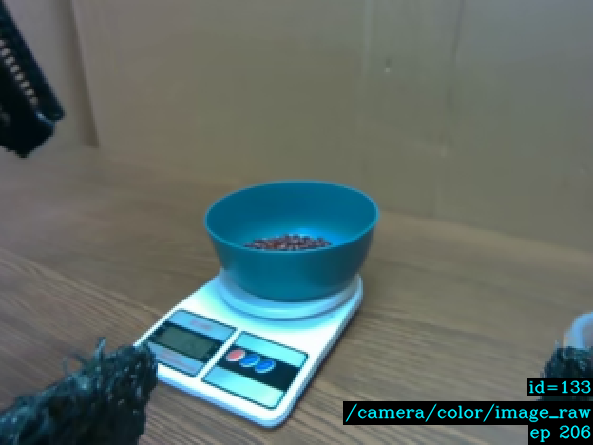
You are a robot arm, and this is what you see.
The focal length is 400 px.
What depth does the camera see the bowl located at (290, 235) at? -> Close to 46.7 centimetres.
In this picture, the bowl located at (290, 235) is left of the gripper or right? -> Should be left.
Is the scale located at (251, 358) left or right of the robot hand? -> From what I can see, left.
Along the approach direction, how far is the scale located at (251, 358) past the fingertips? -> That'd be 18.0 centimetres.
